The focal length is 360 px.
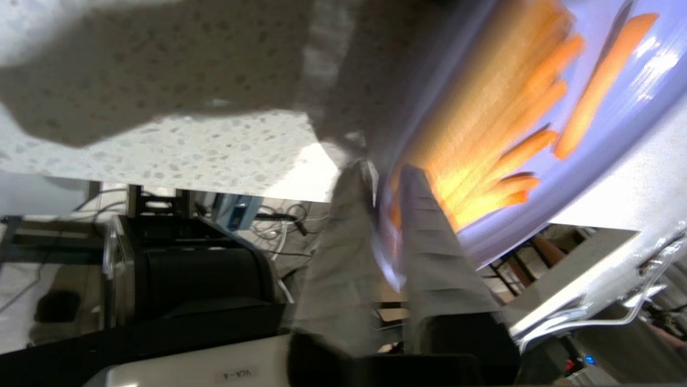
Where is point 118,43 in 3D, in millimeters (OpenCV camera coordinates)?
(-61, -41, 99)

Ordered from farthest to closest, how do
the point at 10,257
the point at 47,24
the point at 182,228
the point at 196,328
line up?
the point at 10,257
the point at 182,228
the point at 196,328
the point at 47,24

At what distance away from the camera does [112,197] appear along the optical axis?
1.076m

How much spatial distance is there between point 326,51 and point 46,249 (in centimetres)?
122.8

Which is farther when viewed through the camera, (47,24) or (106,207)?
(106,207)

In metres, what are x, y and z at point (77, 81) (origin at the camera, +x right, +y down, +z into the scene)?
(-0.075, -0.031, 0.102)

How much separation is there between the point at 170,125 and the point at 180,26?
3.4cm

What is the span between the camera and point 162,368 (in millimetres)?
302

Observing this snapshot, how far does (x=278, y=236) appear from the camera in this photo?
140.4 centimetres

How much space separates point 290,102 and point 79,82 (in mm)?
63

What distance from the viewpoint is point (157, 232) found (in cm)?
59.7

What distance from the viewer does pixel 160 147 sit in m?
0.126

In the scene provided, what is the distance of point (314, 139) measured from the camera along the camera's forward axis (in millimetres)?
151

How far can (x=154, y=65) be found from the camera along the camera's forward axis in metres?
0.107

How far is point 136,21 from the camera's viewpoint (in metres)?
0.097

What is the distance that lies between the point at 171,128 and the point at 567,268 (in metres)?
0.640

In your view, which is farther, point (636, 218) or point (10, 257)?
point (10, 257)

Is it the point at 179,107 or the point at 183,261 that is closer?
the point at 179,107

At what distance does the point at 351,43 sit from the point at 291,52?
0.84 inches

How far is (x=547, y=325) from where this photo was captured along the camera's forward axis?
0.687 meters

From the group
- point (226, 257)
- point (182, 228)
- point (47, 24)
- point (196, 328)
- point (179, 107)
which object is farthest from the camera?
point (182, 228)

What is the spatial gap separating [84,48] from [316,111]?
0.241 ft

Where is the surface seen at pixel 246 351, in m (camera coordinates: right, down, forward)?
(-0.091, 0.149, 0.340)
